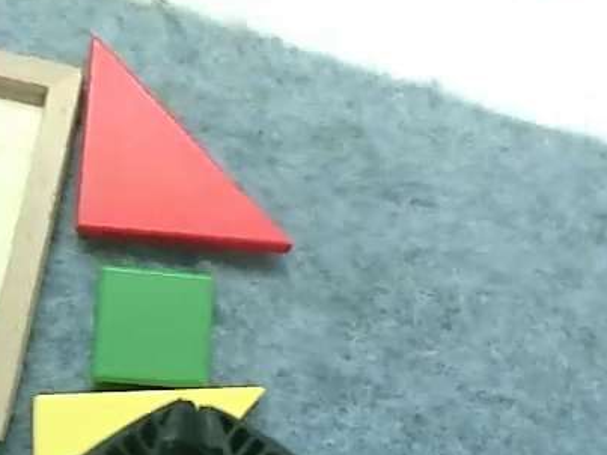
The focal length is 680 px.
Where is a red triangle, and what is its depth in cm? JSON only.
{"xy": [151, 186], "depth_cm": 21.7}
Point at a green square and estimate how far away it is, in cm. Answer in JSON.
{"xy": [154, 314], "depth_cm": 20.8}
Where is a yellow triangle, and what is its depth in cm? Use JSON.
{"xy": [70, 421], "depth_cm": 19.7}
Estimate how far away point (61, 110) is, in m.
0.218
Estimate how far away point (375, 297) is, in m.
0.231
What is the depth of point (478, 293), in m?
0.236
